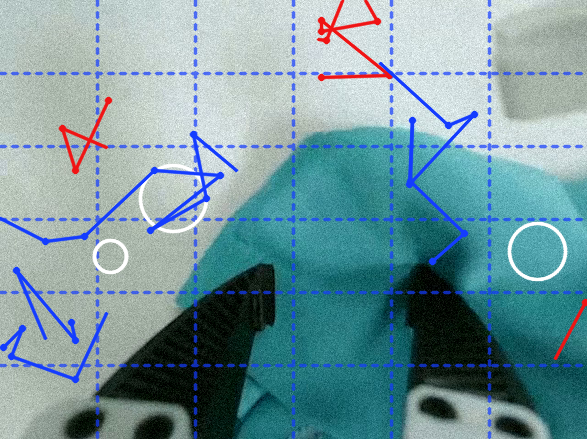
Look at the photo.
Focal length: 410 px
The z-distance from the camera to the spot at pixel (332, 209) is 13.5 centimeters.
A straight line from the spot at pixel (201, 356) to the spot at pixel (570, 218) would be 11.0 centimeters long.
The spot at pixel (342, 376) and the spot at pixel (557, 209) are 8.5 centimeters apart.
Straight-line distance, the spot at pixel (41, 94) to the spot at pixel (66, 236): 6.0 centimeters.
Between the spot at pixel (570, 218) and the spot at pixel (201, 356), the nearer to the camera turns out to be the spot at pixel (201, 356).
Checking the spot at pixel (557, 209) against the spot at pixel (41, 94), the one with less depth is the spot at pixel (557, 209).
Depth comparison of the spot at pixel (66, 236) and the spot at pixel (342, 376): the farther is the spot at pixel (66, 236).
